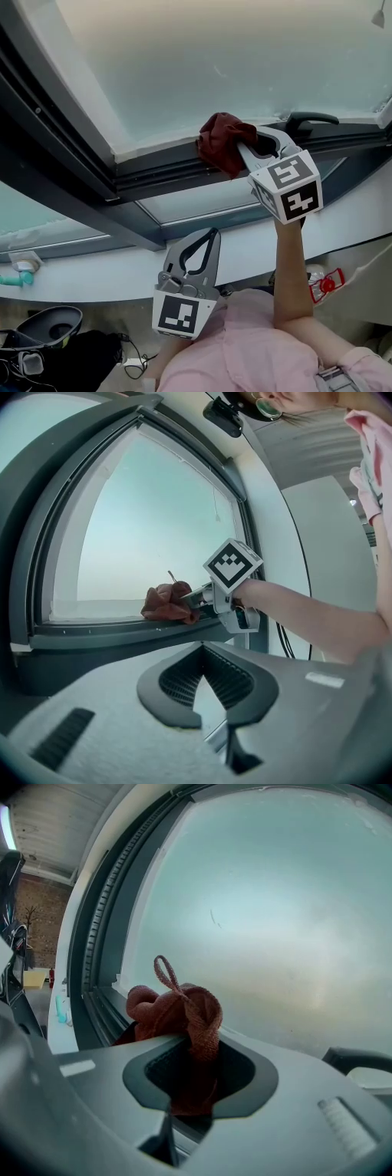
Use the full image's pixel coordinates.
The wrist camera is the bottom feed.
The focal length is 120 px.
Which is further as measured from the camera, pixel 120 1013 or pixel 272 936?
pixel 120 1013

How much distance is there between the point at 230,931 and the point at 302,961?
0.271ft

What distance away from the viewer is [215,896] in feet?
0.44

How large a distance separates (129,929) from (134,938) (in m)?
0.04

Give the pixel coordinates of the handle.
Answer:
(364, 1062)

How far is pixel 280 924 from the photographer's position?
9.4 centimetres

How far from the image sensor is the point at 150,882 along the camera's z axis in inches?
8.61

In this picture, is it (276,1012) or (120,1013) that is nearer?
(276,1012)

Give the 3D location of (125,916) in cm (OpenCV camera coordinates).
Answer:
(-16.7, -14.9, 23.0)

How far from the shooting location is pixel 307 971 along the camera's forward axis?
0.08m

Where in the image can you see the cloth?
(176, 1011)

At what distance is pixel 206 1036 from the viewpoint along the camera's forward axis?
8.1cm

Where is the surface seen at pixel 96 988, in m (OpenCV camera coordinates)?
(-0.225, 0.020, 0.220)

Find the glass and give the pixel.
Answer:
[303, 899]

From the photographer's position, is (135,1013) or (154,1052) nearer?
(154,1052)

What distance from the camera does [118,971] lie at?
258mm

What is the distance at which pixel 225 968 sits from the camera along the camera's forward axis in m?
0.13

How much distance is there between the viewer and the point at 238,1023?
0.384 feet

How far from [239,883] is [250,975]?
119 millimetres

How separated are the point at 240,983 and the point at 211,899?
118 mm
